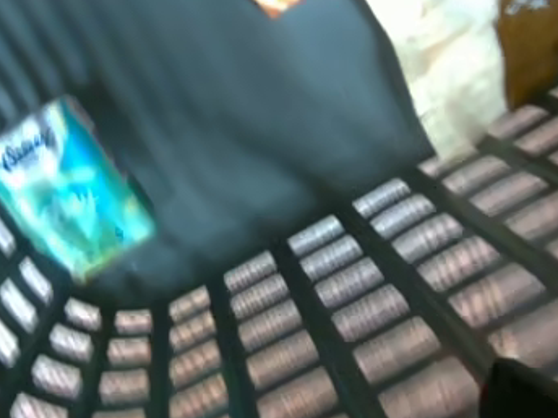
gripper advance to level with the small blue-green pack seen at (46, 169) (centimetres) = 14
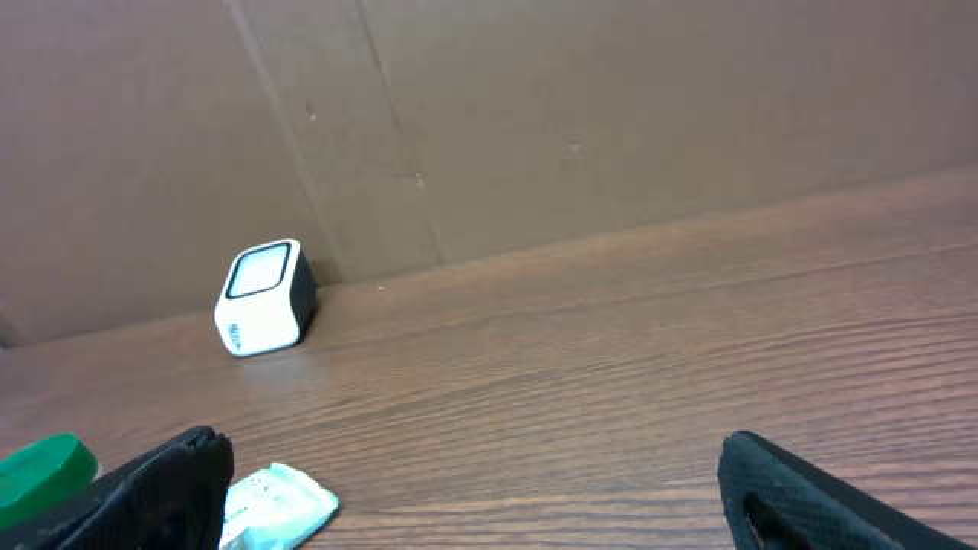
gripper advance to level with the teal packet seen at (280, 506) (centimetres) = 15
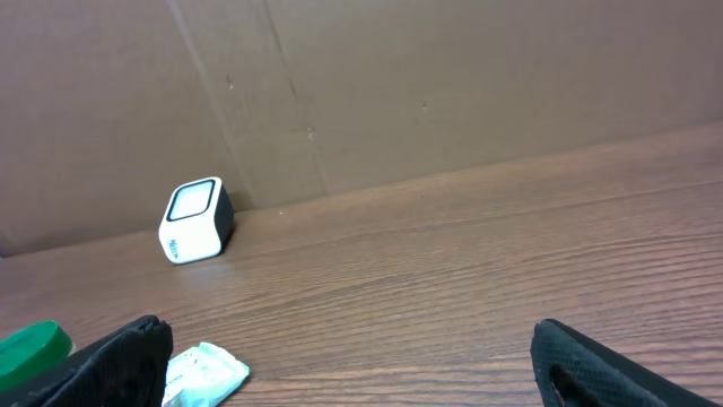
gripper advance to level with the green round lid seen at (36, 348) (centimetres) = 16
